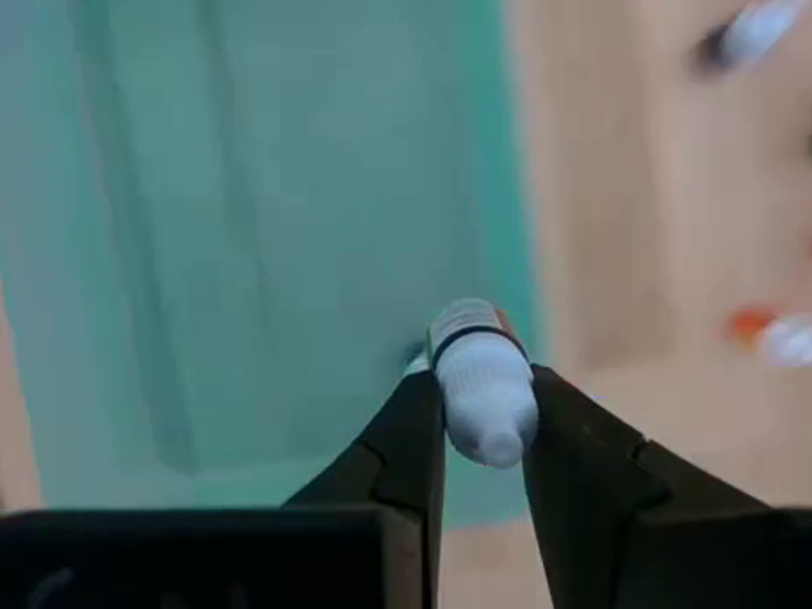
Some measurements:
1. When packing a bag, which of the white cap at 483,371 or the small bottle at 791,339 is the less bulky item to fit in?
the white cap
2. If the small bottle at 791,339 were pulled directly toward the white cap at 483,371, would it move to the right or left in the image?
left
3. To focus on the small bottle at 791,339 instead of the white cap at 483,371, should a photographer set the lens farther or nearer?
farther
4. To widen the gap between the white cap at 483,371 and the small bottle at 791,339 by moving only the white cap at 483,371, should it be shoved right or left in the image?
left
